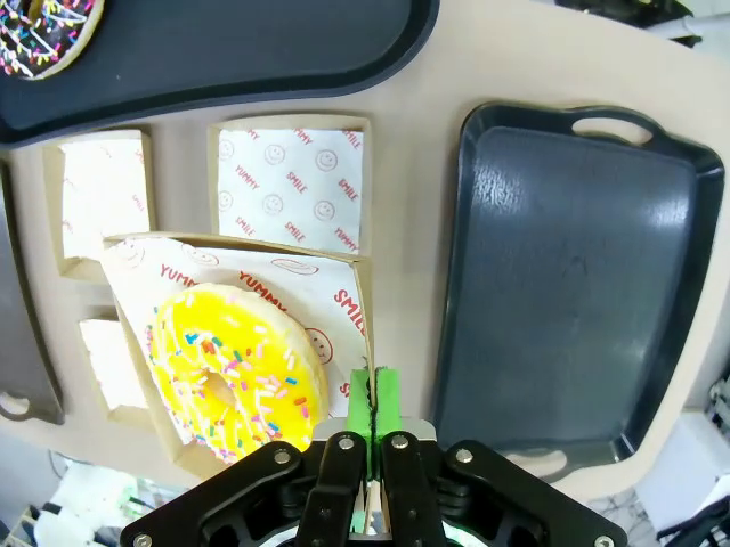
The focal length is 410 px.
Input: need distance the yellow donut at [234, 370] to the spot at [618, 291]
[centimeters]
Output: roughly 37.2 cm
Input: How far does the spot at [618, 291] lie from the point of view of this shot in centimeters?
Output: roughly 36.5 cm
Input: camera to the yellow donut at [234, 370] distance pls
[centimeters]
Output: roughly 14.7 cm
